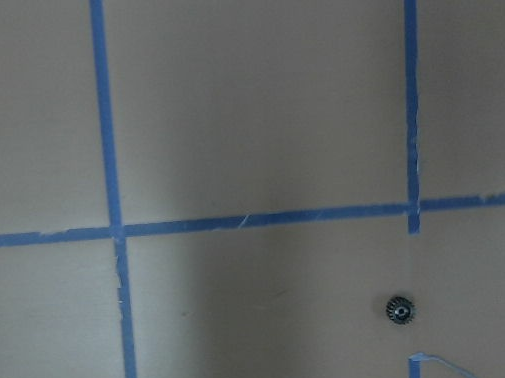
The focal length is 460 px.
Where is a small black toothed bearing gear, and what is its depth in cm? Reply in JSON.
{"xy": [399, 309], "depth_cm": 38.6}
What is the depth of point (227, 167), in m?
0.375
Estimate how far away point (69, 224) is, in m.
0.379
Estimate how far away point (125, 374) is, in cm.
39.5
